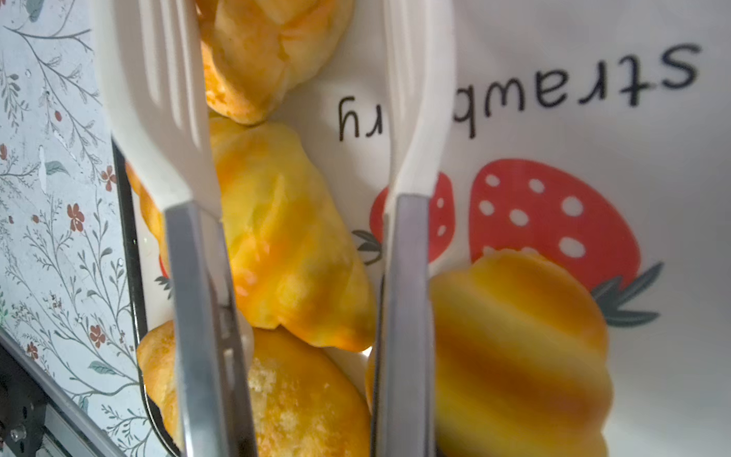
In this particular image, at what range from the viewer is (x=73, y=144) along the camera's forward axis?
20.2 cm

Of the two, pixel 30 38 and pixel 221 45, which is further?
pixel 30 38

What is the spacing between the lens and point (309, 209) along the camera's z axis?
4.74 inches

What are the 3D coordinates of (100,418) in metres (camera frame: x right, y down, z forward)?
(-0.191, 0.128, 0.224)

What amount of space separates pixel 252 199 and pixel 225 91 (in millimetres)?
38

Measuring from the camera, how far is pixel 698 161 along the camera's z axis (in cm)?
11.3

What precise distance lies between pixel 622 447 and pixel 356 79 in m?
0.150

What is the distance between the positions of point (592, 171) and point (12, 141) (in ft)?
1.162

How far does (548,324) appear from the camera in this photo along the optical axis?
0.102 metres

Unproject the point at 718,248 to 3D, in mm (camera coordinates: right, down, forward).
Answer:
(98, 5, 114)

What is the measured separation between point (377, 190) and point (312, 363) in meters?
0.071

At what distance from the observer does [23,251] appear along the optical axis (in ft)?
0.770

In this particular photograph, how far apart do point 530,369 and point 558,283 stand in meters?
0.029

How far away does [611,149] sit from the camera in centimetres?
11.8

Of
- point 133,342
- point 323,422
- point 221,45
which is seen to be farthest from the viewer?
point 133,342

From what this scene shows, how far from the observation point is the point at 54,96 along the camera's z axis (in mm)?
203

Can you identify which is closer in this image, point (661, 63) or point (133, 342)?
point (661, 63)

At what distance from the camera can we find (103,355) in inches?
8.47

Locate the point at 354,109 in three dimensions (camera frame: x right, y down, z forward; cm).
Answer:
(-0.6, -4.5, 14.1)

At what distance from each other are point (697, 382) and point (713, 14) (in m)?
0.097

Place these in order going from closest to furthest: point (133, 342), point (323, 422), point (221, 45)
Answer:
point (221, 45) → point (323, 422) → point (133, 342)

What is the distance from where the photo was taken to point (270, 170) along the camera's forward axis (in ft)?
0.370

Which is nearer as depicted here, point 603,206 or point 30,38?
point 603,206
